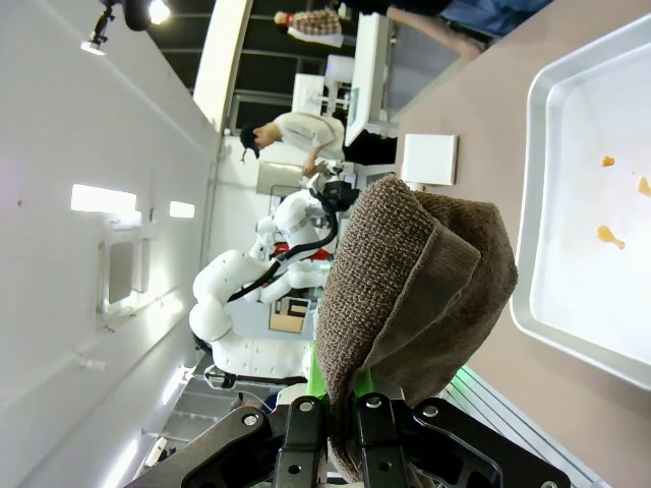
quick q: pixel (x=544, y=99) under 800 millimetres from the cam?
yep
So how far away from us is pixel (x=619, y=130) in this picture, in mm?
roughly 288 millimetres
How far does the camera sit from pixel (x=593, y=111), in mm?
roughly 333 millimetres
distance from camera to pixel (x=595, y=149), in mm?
roughly 336 millimetres
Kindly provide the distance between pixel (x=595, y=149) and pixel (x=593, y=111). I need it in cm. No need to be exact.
roughly 5 centimetres
